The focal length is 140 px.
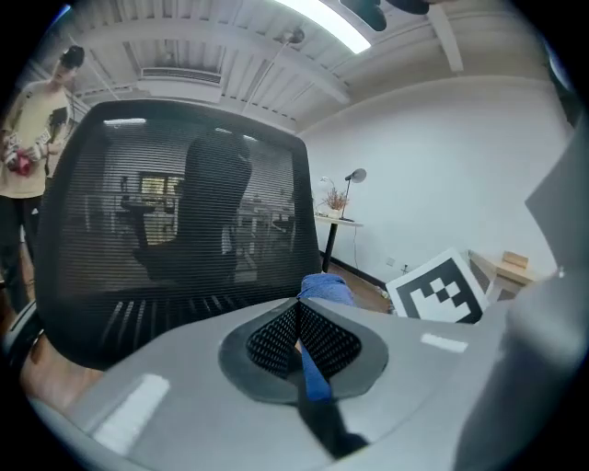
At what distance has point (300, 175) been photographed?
0.916 feet

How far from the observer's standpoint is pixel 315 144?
8.501 ft

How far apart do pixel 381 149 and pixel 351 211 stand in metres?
0.95

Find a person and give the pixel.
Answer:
(36, 120)

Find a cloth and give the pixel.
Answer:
[313,377]

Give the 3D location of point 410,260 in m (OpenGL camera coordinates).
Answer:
(1.271, -0.326, -1.243)

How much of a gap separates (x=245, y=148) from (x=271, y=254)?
0.20 meters

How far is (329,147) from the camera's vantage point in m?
2.29

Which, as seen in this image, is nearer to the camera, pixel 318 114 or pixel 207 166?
pixel 207 166

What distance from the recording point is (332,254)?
87.25 inches

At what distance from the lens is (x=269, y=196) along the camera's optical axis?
0.770ft

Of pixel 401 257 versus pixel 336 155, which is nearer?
pixel 401 257

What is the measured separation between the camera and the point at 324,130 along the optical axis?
235.8 centimetres

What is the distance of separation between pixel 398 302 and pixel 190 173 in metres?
0.28

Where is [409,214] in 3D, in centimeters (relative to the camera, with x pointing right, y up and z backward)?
(127.3, 18.1, -127.1)

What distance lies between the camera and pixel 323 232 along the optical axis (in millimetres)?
2426

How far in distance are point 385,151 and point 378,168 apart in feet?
0.82

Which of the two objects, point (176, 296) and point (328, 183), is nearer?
point (176, 296)

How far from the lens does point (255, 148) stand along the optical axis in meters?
0.23
